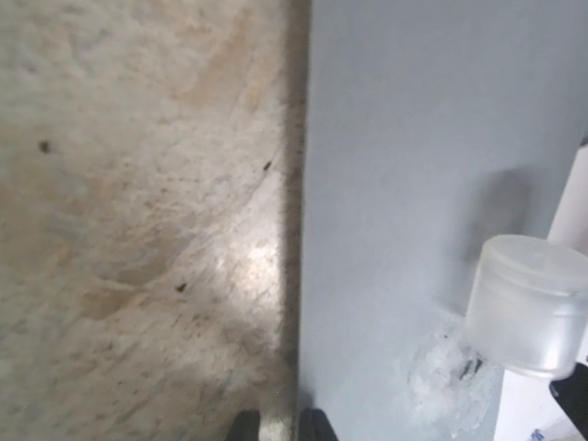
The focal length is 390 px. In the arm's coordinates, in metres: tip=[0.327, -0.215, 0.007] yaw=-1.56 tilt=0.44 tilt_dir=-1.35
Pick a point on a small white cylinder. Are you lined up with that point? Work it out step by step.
Small white cylinder: at (535, 288)
Spot straight below the gripper: (270, 419)
Offset right in the image ≈ 0.054 m
Offset up in the image ≈ 0.033 m
Image right, in the arm's axes = (cos(yaw), sin(yaw)) = (cos(-1.56), sin(-1.56)) = (0.011, -1.000)
Image up, in the arm's axes = (-sin(yaw), cos(yaw)) = (1.000, 0.011)
Move = offset right * image right + offset up * image up = 0.054 * (0.011, -1.000) + 0.033 * (1.000, 0.011) = (0.034, -0.054) m
Target = tip + move = (0.327, -0.215) + (0.034, -0.054) = (0.361, -0.269) m
Distance to move = sqrt(0.034^2 + (-0.054)^2) = 0.064 m
Lined up (within 0.02 m)? 0.064 >= 0.02, so no
